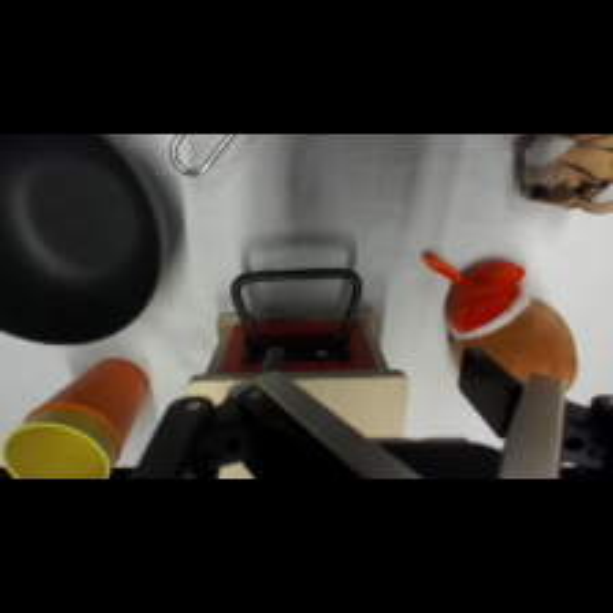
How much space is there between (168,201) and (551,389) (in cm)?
29.1

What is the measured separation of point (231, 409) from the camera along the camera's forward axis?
10.7cm

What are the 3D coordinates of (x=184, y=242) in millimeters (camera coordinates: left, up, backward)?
(110, 62, -298)

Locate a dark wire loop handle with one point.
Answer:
(296, 291)

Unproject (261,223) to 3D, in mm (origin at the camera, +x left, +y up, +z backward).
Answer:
(41, 78, -293)

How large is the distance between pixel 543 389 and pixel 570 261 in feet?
0.945

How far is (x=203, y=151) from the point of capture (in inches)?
10.61

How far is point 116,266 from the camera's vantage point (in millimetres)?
301

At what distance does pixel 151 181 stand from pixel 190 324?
0.133m

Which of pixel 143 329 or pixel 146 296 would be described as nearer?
pixel 146 296

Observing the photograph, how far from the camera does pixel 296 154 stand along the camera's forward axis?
27.2 cm

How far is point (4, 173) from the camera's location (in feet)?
0.868

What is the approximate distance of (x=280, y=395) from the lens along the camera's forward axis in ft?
0.320

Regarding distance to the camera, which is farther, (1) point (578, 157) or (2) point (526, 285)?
(2) point (526, 285)

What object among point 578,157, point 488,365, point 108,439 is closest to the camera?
point 488,365

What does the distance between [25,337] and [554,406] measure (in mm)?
332

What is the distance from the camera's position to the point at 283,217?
0.956ft

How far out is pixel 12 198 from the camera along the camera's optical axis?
274 millimetres
